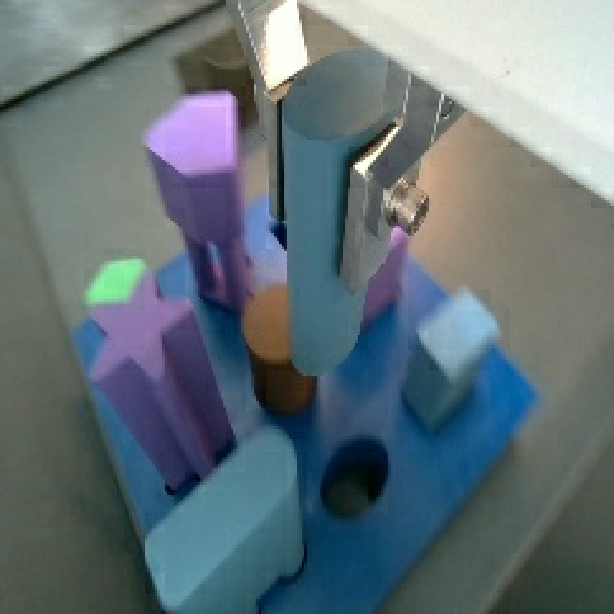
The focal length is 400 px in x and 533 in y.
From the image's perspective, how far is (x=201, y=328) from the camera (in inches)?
11.13

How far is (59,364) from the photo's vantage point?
1.019ft

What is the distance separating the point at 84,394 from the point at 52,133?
29.6 cm

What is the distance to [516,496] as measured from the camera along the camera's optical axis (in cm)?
27.3

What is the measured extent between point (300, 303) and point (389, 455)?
11.3 cm

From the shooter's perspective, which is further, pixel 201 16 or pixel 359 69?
pixel 201 16

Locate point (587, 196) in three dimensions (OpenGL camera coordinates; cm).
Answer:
(28.5, 8.4, -40.6)

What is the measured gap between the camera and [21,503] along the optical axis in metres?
0.226

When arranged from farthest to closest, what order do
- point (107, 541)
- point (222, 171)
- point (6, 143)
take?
1. point (6, 143)
2. point (107, 541)
3. point (222, 171)

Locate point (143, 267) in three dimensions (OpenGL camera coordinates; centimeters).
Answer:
(-9.9, 1.8, -23.9)

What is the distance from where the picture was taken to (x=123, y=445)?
0.795 feet

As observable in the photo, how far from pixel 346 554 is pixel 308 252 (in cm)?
13.6

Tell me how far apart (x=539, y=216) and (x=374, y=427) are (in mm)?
269

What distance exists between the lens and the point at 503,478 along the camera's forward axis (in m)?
0.278

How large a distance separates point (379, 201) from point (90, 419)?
275mm

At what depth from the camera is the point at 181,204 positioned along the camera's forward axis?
22.1 centimetres

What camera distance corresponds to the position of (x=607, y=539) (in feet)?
0.703

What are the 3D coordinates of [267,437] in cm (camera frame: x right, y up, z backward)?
(-1.4, -3.4, -13.8)

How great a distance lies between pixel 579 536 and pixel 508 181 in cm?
27.9

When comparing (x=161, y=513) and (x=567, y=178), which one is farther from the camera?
(x=567, y=178)

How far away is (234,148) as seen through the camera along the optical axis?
0.693ft

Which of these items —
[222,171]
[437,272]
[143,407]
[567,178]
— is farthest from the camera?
[567,178]

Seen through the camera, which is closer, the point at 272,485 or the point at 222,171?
the point at 272,485
